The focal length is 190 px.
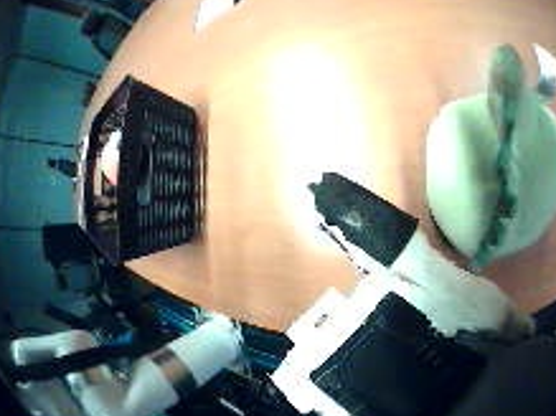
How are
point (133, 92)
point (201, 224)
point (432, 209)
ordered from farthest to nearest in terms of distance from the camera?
point (201, 224), point (133, 92), point (432, 209)

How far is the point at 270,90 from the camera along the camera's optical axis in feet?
0.781

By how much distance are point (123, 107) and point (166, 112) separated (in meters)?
0.074

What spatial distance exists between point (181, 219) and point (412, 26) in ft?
1.478

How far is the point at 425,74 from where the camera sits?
0.141 meters

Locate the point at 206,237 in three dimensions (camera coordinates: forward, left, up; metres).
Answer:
(0.322, 0.123, -0.052)

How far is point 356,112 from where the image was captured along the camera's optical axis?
187mm

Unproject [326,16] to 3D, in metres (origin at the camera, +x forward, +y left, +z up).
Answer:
(0.183, -0.067, 0.276)

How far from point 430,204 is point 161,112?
36.5 cm

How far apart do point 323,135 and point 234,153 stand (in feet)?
0.454

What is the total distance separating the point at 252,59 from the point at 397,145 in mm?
258

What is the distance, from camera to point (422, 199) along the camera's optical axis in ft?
0.542

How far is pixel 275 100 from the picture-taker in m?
0.236

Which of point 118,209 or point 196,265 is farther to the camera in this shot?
point 196,265

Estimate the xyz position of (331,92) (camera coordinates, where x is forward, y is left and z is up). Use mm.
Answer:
(198, -64, 140)

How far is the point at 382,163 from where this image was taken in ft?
0.597

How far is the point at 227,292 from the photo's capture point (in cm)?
31.2

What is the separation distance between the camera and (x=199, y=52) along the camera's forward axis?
1.035ft

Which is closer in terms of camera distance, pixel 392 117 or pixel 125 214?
pixel 392 117

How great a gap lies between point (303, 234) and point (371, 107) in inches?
6.77

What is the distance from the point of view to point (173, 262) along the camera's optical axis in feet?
1.273

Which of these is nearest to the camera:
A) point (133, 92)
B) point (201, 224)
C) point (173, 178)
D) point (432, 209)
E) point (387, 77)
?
point (432, 209)

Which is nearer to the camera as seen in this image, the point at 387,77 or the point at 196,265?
the point at 387,77
